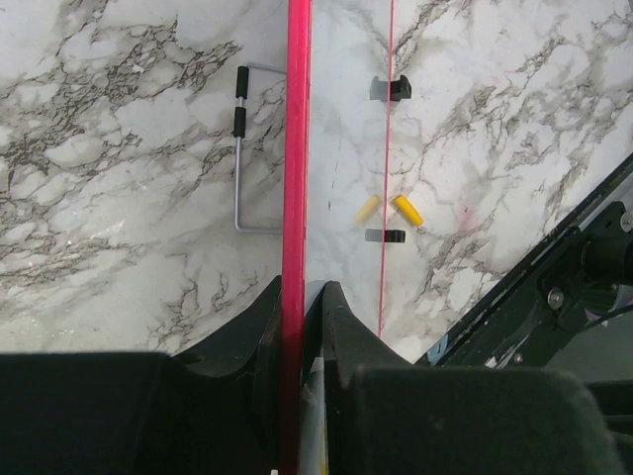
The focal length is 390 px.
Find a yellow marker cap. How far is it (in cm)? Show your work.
Position in the image: (406, 209)
Edges: (396, 197), (420, 224)
Apparent size = sqrt((420 - 396)**2 + (224 - 197)**2) = 36 px
Physical size ~ 4.1 cm
Distance from the camera = focal length * physical size / apparent size = 390 * 4.1 / 36 = 44.4 cm
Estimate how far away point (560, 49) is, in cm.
50.7
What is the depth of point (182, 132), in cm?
33.2
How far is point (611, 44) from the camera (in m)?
0.547
